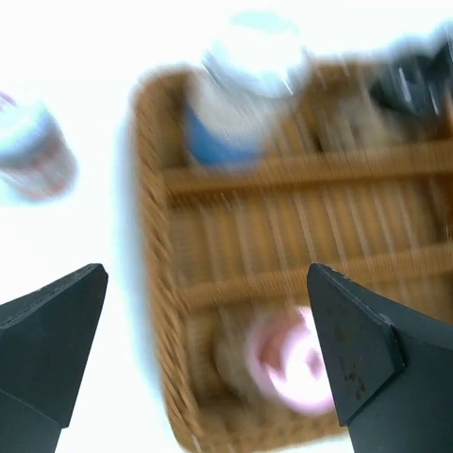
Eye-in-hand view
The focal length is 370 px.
How far forward until the jaws are level with the pink-lid jar at pixel (10, 129)? Give it in cm. -> 11.7
How far forward until the jaws are level with the wicker basket at pixel (398, 217)? Give it in cm. -> 14.7
Must the jaws be moved left so they line up with the pink-lid jar at pixel (10, 129)? -> Yes.
Quick one: lateral offset from the jaws to the wicker basket at pixel (398, 217)? Give it in cm. Count left as positive. -> -17.6
